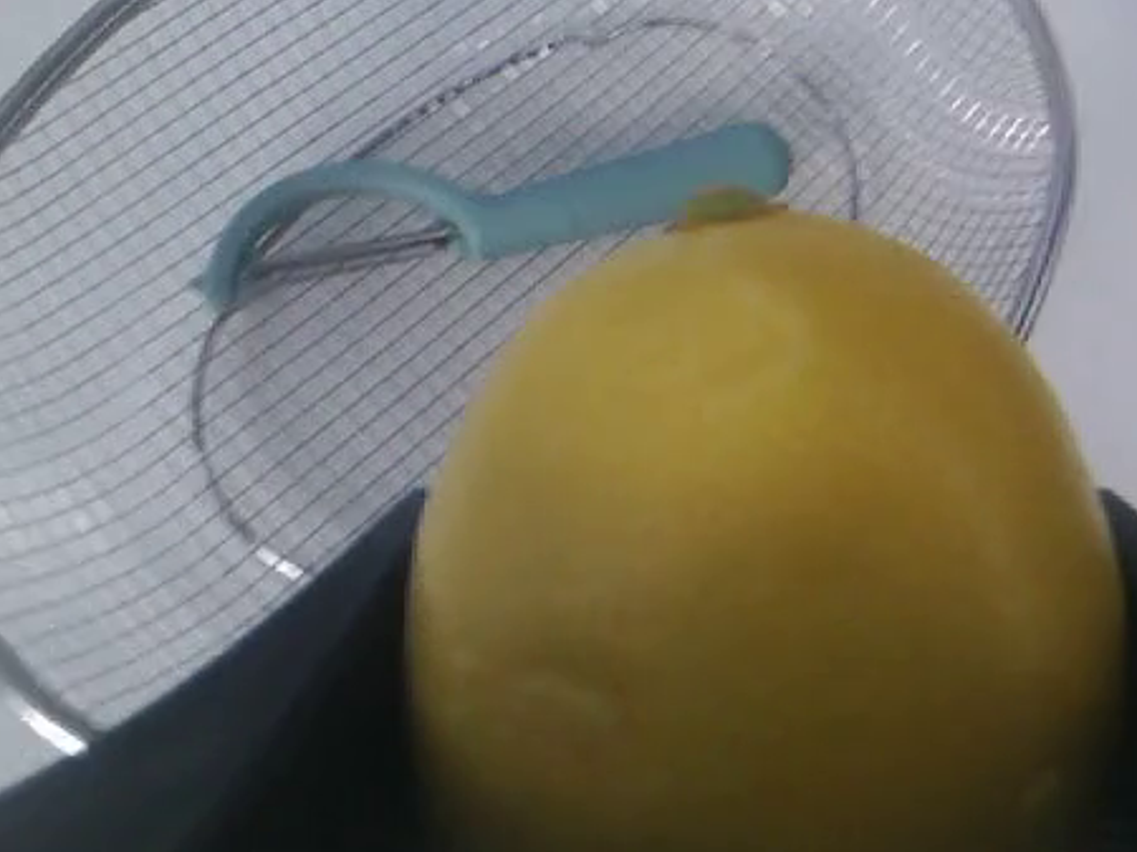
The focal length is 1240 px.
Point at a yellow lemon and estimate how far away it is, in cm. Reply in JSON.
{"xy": [766, 605], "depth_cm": 8.0}
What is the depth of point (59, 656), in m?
0.247
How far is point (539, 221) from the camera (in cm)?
33.4
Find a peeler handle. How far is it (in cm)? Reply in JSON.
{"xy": [643, 188], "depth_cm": 34.3}
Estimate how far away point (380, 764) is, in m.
0.090
